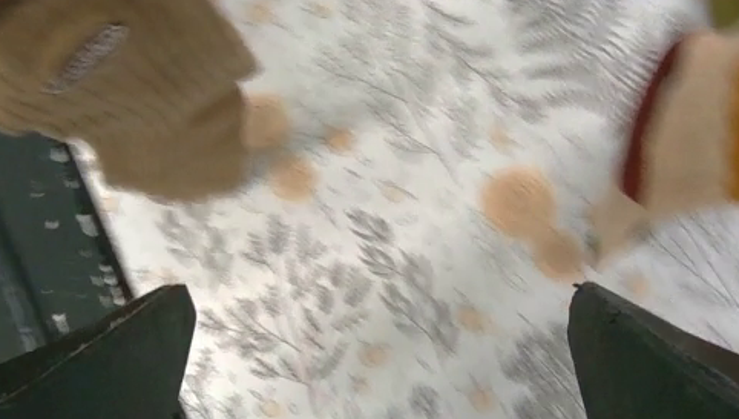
Can you tell how far the spot at 615,407 is from the camera, in cm? A rough figure will do. Say it as you would aloud.
Answer: twelve centimetres
What distance is the spot at 460,115 from the camera at, in cm? A rough figure will do. Say it as you would aloud.
Answer: forty-three centimetres
How far is the spot at 583,214 from me, looking through this camera, in cm? A rough figure will do. Say it as you would aloud.
Answer: forty-one centimetres
